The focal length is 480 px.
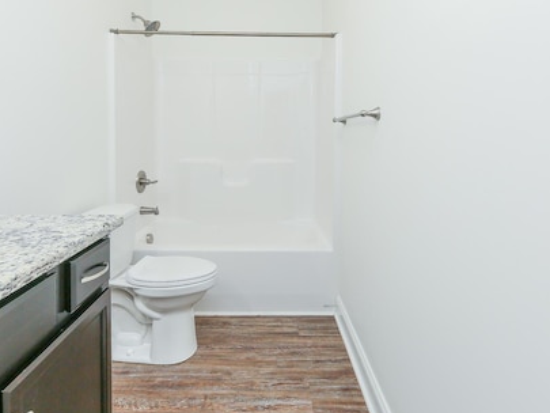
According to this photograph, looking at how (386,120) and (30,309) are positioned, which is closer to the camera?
(30,309)

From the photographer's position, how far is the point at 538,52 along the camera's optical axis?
0.79 metres

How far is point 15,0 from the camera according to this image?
1681 millimetres

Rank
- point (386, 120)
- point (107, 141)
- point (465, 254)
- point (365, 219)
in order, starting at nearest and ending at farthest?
point (465, 254) → point (386, 120) → point (365, 219) → point (107, 141)

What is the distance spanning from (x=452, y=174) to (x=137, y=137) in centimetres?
253

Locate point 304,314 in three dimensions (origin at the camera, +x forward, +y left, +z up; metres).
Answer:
(2.96, -0.18, -0.67)

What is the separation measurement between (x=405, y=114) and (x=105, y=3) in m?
1.92

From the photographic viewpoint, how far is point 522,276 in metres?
0.82

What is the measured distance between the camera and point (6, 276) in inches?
29.0

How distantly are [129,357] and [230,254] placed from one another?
2.83 ft

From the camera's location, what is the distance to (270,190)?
377cm

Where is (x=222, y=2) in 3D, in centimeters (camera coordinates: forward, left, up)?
(369, 41, 155)

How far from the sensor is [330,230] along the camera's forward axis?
306cm

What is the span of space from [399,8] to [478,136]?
0.79 metres

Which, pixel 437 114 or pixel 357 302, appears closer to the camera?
pixel 437 114

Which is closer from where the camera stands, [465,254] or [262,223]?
[465,254]

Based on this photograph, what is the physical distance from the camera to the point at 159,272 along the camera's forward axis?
92.5 inches

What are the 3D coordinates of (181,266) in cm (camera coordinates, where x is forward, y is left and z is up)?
(244, 48, -31)

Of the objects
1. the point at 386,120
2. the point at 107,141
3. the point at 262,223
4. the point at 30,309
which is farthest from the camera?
the point at 262,223

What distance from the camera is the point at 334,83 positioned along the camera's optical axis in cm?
300

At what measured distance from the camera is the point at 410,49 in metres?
1.48

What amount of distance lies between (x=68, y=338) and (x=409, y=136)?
110 cm

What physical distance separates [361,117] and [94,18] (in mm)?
1470
